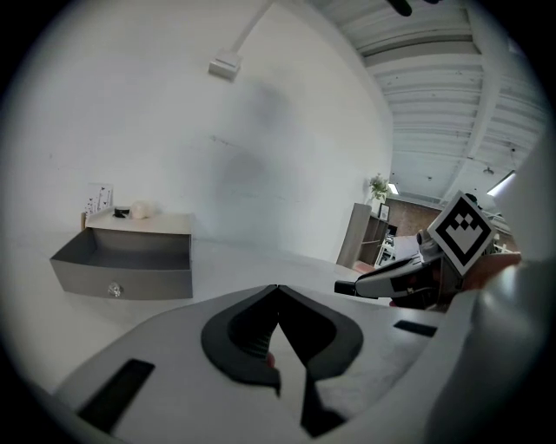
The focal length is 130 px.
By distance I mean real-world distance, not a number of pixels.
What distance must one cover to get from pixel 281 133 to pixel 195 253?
48.7 centimetres

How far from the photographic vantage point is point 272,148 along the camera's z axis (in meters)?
0.433

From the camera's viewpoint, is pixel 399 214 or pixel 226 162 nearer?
pixel 226 162

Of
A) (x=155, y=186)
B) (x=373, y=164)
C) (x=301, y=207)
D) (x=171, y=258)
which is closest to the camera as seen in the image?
(x=171, y=258)

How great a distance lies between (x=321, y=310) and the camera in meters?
0.066

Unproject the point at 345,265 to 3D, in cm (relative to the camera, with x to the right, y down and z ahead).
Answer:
(50.8, 31.8, 88.5)

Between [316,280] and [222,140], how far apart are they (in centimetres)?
47.9

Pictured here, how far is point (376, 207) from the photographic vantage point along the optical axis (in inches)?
48.14

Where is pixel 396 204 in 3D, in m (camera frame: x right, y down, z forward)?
(3.873, -0.613, 3.367)

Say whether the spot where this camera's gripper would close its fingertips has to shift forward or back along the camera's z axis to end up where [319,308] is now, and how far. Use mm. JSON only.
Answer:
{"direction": "back", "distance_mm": 41}

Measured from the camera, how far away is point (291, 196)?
1.753ft

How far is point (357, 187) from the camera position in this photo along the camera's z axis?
837 millimetres

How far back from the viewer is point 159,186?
282 millimetres

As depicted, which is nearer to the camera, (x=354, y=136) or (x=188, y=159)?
(x=188, y=159)

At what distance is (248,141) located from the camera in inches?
15.09

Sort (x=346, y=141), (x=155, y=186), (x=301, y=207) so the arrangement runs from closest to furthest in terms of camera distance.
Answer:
(x=155, y=186) → (x=301, y=207) → (x=346, y=141)

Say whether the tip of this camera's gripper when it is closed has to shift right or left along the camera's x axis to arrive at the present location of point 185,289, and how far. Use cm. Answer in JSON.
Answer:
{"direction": "left", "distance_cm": 14.3}

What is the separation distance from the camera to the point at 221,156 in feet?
1.157

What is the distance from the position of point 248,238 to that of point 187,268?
0.826ft

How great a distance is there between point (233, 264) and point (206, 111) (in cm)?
44.0

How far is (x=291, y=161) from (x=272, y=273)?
1.364 ft

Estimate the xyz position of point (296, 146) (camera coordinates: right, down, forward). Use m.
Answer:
(0.080, -0.311, 0.482)

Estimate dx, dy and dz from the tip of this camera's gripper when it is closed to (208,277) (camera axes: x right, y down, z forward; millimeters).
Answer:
(-142, 54, 119)

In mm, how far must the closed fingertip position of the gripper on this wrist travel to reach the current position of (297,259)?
318

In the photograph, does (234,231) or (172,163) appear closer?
(172,163)

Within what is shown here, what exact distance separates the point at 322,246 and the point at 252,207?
51.6cm

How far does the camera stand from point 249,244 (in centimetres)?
48.1
